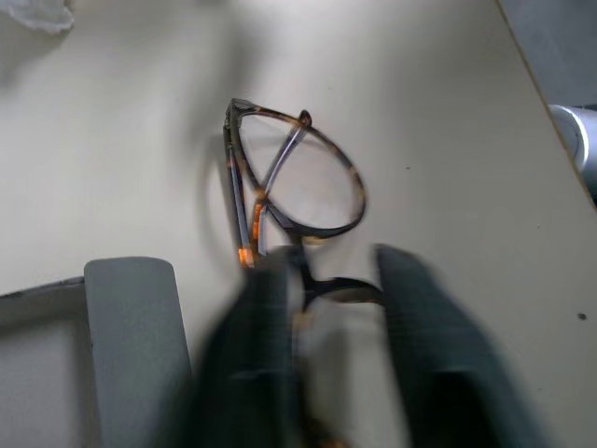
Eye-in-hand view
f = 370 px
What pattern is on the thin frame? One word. tortoiseshell
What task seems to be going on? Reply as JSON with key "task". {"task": "picking up glasses"}
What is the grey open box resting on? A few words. on a pale tabletop
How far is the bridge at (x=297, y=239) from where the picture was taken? ~12.4 cm
